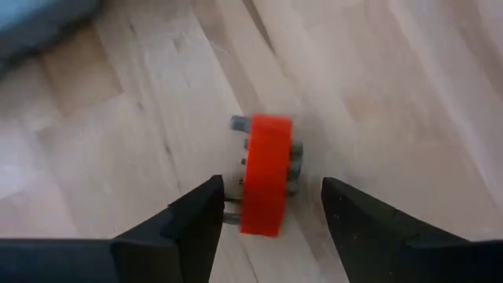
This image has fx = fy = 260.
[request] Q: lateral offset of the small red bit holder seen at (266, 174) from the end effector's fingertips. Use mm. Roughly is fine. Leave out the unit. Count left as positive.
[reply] +5
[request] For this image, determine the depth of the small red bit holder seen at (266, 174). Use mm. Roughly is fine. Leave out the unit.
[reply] 101
